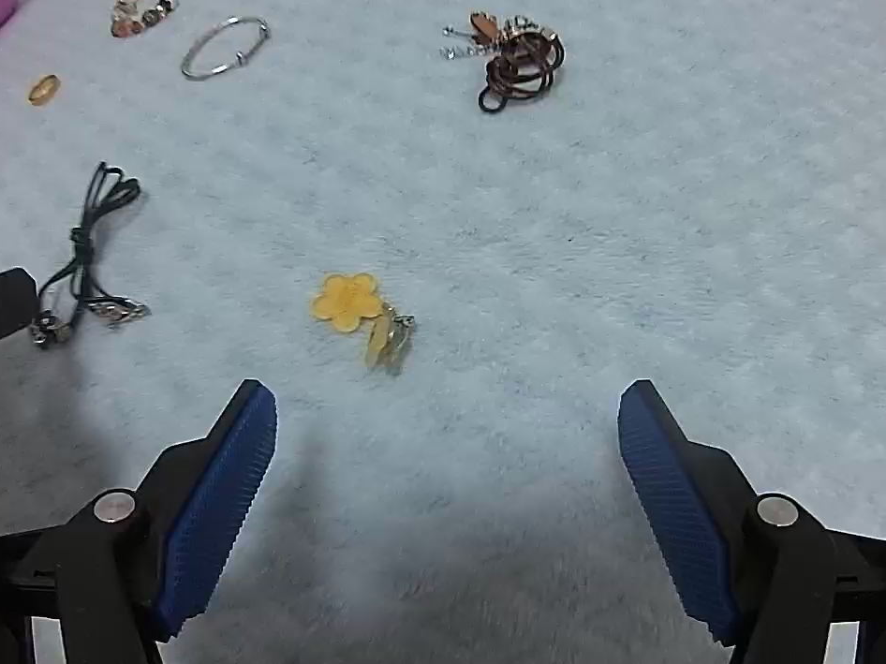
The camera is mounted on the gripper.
(1) To grasp the yellow flower charm located at (347, 300), what opening width is needed (millimetres)? Tell me briefly.
Solution: It measures about 22 mm.
(2) What distance separates the yellow flower charm located at (347, 300) from the camera (millimetres)? Tell me briefly.
Solution: About 171 mm from the camera.
